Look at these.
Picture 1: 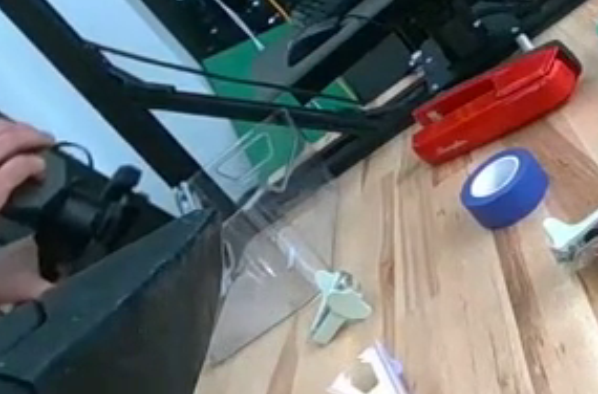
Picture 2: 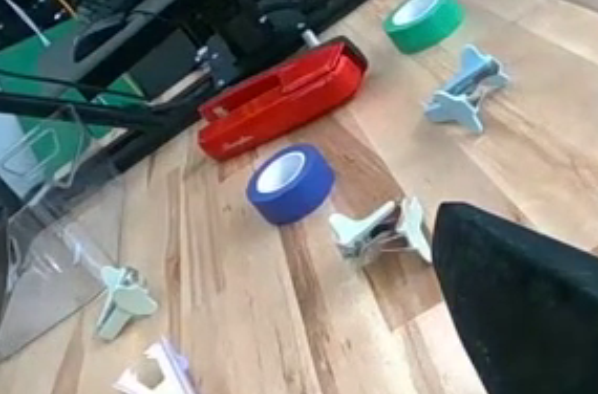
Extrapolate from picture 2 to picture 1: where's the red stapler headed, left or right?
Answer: right
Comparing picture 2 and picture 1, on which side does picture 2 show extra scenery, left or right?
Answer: right
